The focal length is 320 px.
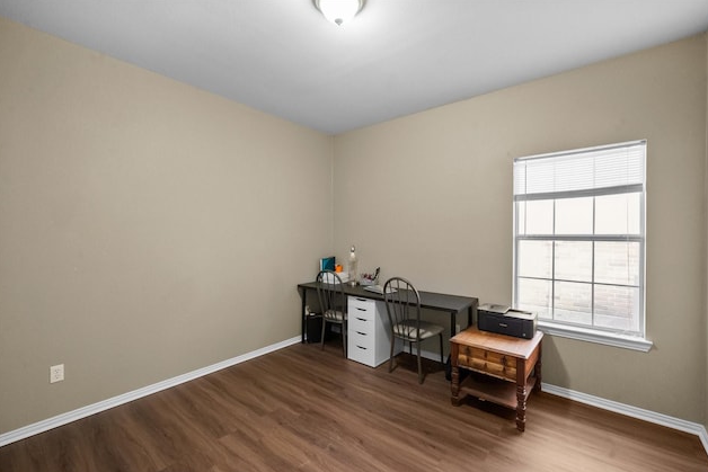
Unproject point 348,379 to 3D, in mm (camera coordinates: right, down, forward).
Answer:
(-49, 1349, 3008)

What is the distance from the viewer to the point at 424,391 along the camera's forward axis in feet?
9.08

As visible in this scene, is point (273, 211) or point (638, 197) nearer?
point (638, 197)

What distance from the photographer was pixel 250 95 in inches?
124

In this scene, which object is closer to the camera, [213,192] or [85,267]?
[85,267]

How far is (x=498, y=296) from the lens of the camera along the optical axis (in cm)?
302

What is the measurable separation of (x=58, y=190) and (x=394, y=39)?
2591 mm

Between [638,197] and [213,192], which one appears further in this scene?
[213,192]

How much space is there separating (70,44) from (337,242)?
3.14 meters

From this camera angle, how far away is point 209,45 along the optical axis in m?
2.31

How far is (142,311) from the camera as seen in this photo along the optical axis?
268 cm

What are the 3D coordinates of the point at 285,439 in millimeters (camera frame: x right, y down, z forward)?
(-456, 1362, 2131)

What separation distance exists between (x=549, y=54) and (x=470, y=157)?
3.37 feet

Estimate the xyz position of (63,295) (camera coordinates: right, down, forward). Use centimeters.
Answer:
(-208, 43, 228)

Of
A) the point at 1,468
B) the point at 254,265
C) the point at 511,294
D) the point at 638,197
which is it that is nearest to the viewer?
the point at 1,468

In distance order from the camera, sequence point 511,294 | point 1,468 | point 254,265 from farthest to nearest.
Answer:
1. point 254,265
2. point 511,294
3. point 1,468

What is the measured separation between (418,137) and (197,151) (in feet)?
7.50

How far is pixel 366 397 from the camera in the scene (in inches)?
106

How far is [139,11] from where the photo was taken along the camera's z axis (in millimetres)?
1961

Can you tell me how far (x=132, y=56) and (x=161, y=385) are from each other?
2719 mm

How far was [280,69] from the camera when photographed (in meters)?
2.64

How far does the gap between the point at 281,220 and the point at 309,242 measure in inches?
20.7

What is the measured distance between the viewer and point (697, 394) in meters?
2.18
